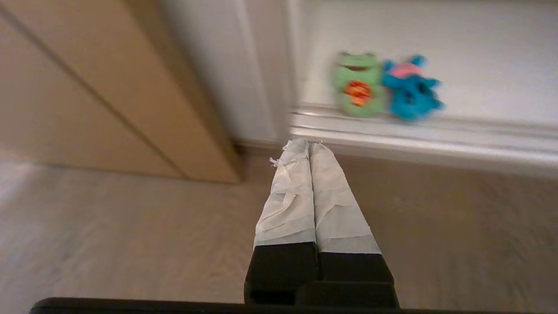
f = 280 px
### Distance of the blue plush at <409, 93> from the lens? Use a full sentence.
Along the camera's viewing axis, the blue plush at <409, 93> is 66.7 cm out.

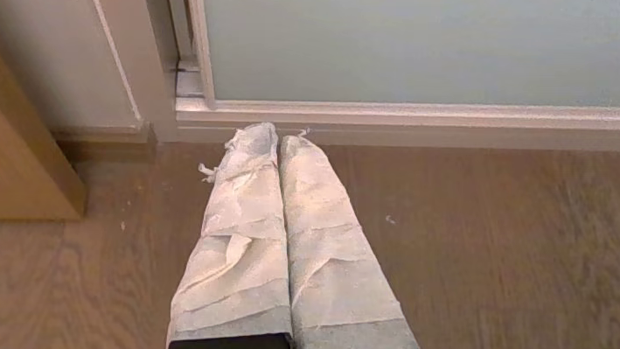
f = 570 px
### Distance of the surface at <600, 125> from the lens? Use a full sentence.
Along the camera's viewing axis, the surface at <600, 125> is 81.5 cm out.

